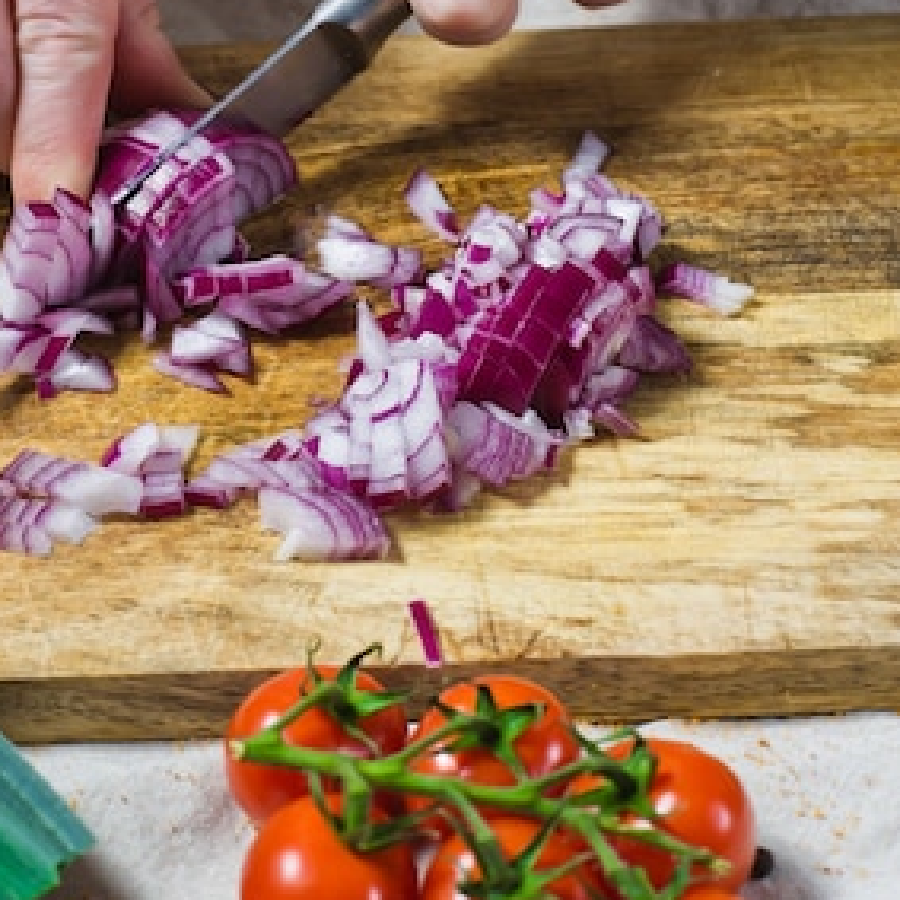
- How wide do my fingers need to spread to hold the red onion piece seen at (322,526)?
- 2.2 cm
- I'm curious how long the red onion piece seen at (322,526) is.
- 4.0 cm
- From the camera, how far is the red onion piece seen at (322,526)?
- 107.4 cm
